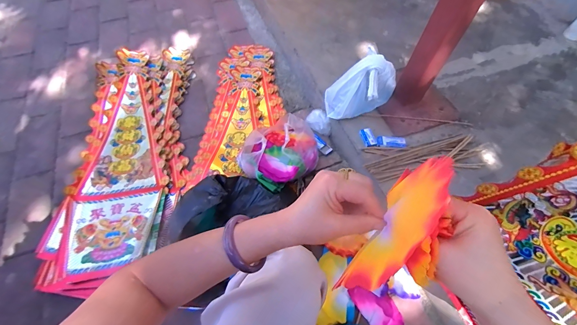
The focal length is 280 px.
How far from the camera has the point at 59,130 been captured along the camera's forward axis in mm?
1109

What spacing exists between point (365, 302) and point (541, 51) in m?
1.320

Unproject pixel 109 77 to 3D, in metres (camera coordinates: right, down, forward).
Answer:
(-0.762, -0.359, 1.179)

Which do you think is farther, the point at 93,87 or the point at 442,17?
the point at 93,87

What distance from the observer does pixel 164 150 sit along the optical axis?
40.47 inches

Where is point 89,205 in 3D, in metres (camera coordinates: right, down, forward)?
(-0.638, 0.137, 0.889)

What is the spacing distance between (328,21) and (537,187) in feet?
3.777

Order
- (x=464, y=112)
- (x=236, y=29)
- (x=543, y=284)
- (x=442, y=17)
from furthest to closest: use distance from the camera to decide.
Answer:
(x=236, y=29) → (x=464, y=112) → (x=442, y=17) → (x=543, y=284)

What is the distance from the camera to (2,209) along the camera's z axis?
95.5 centimetres

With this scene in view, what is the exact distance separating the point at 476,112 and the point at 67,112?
5.251 feet

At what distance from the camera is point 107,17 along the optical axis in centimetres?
146.5

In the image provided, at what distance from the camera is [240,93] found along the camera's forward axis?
1.166 metres

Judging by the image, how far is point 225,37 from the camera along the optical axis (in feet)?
4.486

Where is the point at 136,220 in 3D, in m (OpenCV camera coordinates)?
(-0.486, 0.186, 0.888)

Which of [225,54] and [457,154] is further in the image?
[225,54]

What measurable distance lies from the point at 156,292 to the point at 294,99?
0.971 m

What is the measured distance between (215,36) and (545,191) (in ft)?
4.525

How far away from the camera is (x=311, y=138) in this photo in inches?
36.01

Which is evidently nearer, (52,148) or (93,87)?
(52,148)

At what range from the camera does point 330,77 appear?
1083 mm

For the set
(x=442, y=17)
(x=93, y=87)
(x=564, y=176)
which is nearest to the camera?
(x=564, y=176)

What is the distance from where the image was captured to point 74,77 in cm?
127.2

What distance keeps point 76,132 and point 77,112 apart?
0.283 feet
